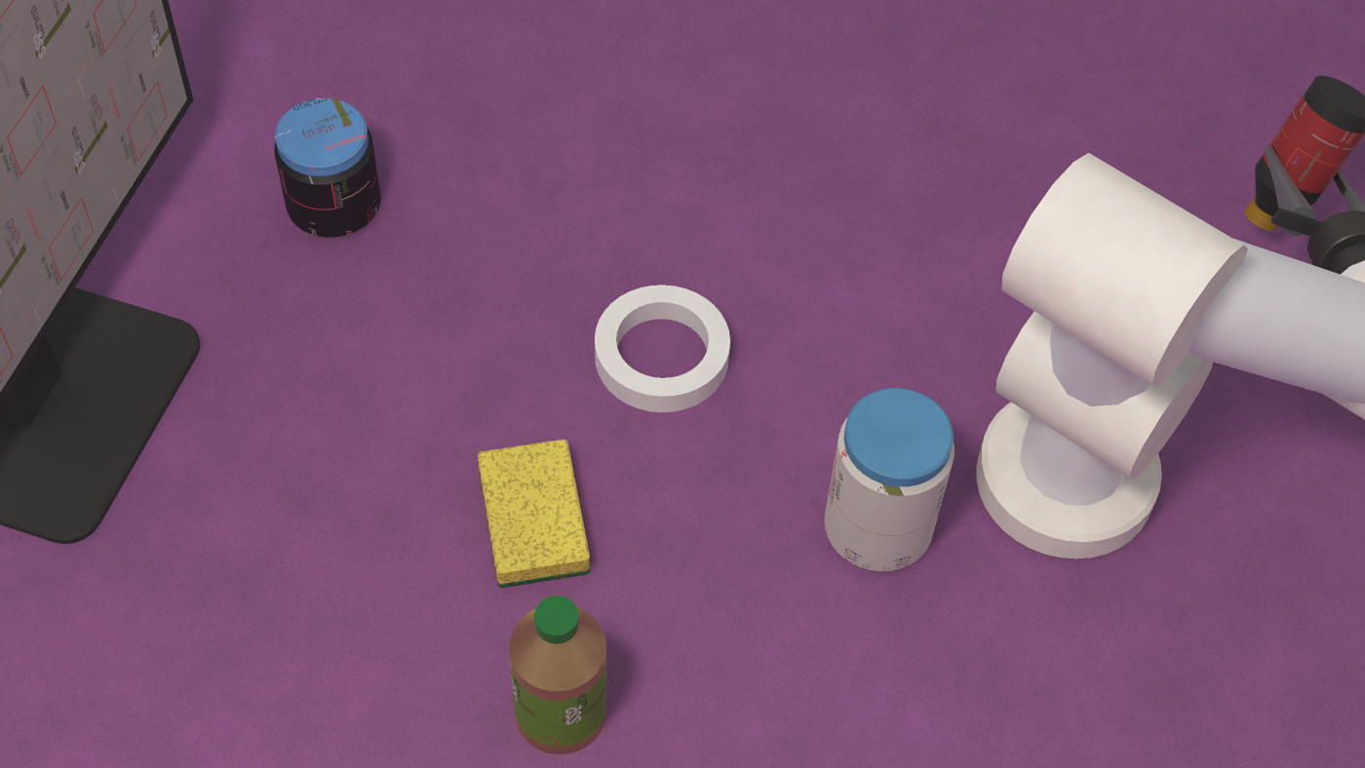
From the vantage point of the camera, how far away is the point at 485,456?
5.168 feet

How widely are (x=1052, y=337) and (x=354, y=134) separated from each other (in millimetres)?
612

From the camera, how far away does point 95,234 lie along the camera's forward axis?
62.54 inches

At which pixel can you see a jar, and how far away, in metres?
(888, 479), 1.447 metres

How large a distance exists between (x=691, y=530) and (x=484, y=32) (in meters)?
0.560

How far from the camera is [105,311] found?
1.661 m

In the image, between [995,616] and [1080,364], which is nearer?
[1080,364]

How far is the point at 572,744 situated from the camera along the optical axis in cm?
145.5

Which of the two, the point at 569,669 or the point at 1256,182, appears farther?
the point at 1256,182

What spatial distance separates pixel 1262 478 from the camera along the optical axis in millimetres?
1619

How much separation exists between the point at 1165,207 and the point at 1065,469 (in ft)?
0.969

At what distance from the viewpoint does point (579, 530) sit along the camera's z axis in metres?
1.541

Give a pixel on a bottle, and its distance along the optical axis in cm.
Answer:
[559,676], 137.3 cm

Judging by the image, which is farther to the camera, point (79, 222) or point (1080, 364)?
point (79, 222)

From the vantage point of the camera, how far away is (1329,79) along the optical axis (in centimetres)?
164.3

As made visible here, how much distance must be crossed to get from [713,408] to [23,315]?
21.31 inches

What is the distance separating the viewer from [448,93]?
1.819 meters

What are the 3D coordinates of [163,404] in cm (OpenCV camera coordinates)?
(-41.7, 1.7, 161.3)

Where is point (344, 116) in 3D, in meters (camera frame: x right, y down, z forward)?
(-0.282, -0.223, 1.673)
